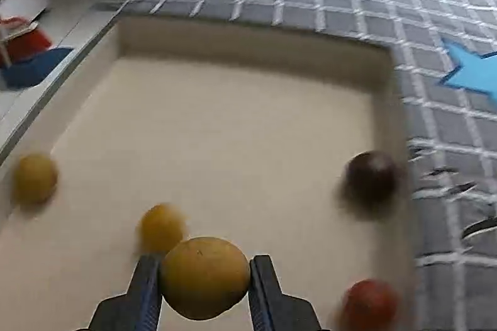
For someone facing the lens head-on, which arm, left or right, could reach the small yellow fruit at <35, 175> without crossing their body?
[1] right
[2] left
Answer:
[1] right
A curtain drawn across the picture starting from the right side would cover which first, the small yellow fruit at <35, 175> or the round yellow fruit at <206, 275>?
[1] the small yellow fruit
[2] the round yellow fruit
Answer:
[2] the round yellow fruit
Suppose you tipped the photo onto its side so its top edge faced right. Which of the round yellow fruit at <206, 275> or the small yellow fruit at <35, 175> would sit nearer the right edge?
[1] the round yellow fruit
[2] the small yellow fruit
Answer:
[2] the small yellow fruit
